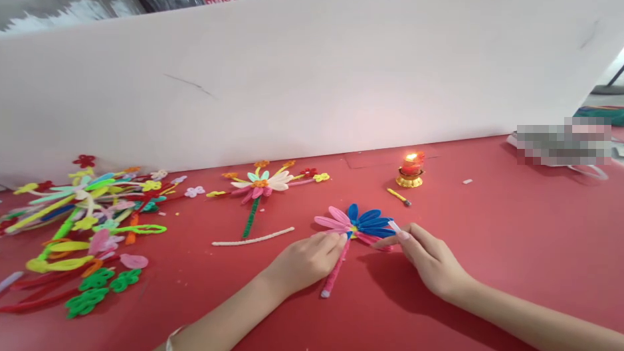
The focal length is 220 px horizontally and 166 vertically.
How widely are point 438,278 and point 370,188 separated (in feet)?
0.84

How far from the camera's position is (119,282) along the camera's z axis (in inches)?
14.05

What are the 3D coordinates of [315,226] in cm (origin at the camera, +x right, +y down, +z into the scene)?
(0.7, 12.2, 38.2)

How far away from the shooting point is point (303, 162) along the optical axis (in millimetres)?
579

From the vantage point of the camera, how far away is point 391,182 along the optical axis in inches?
17.72

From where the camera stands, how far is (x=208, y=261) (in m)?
0.37

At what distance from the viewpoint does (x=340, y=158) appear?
0.57 m

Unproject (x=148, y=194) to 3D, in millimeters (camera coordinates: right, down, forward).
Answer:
(-372, 59, 531)

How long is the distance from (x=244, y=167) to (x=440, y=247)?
511 millimetres

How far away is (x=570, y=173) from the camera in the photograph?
1.250ft

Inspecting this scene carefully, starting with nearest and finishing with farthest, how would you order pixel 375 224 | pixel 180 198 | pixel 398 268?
1. pixel 398 268
2. pixel 375 224
3. pixel 180 198

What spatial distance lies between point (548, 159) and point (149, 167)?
1357mm

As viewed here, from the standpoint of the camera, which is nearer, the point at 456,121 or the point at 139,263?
the point at 139,263

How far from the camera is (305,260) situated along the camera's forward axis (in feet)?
0.85

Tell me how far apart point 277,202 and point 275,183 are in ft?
0.20

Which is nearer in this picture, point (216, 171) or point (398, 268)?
point (398, 268)

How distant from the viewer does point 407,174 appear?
41.4 centimetres

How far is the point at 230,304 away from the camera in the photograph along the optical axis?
25.0 cm

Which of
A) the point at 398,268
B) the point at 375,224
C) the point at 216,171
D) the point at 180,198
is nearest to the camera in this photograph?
the point at 398,268

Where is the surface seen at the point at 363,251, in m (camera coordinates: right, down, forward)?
(0.080, 0.156, 0.320)

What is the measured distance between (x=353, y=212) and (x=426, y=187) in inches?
6.68

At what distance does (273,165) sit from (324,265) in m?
0.40

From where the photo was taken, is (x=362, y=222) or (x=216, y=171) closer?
(x=362, y=222)
